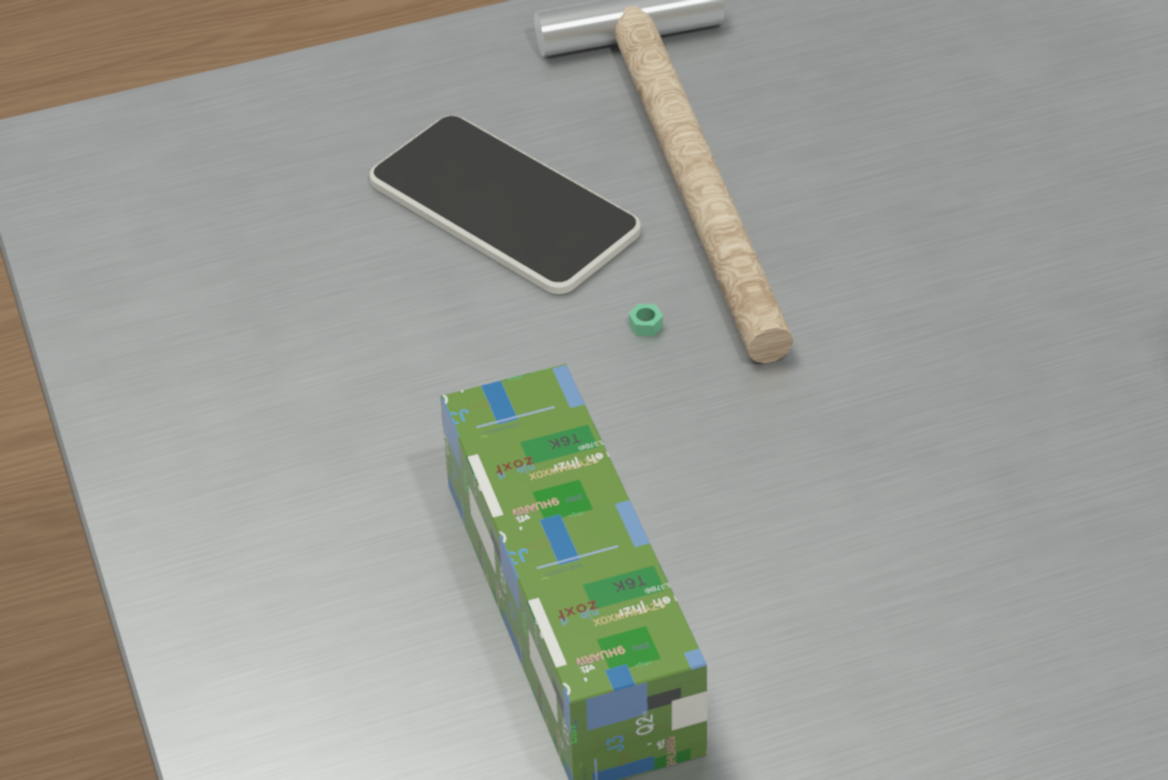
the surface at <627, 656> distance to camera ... 1.3 m.
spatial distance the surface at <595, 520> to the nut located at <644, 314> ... 0.2 m.
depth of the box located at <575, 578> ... 1.3 m.
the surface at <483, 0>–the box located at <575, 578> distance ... 1.9 m.
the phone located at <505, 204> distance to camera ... 1.6 m.
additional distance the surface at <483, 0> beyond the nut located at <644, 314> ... 1.6 m.
